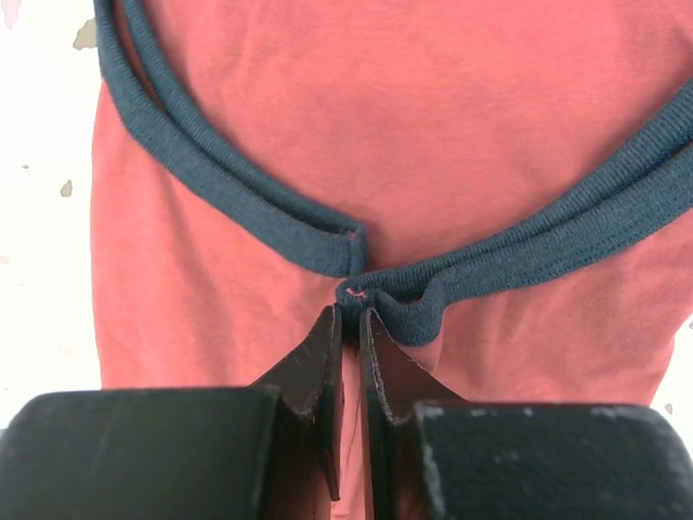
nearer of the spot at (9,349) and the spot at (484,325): The spot at (484,325).
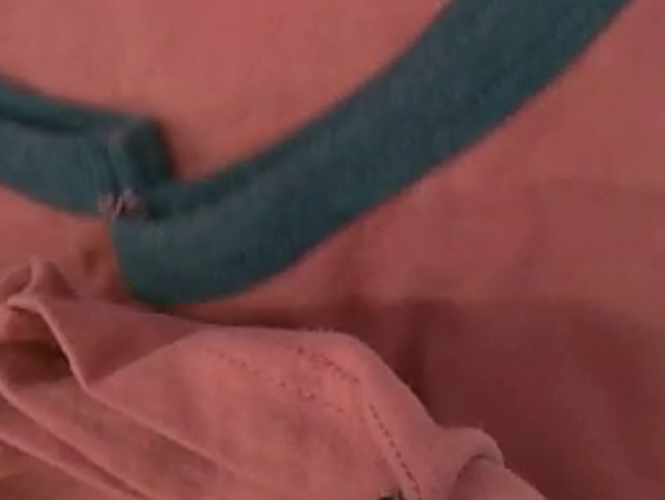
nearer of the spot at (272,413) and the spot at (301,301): The spot at (272,413).
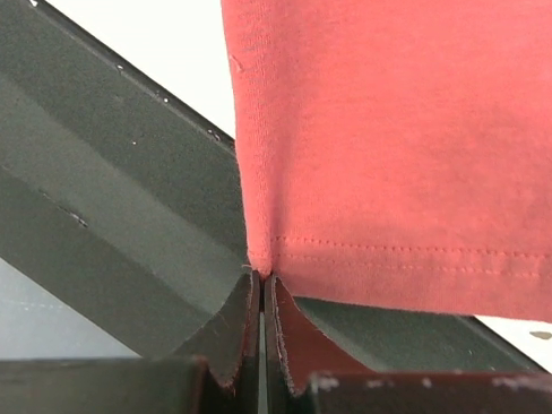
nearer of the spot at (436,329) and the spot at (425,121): The spot at (425,121).
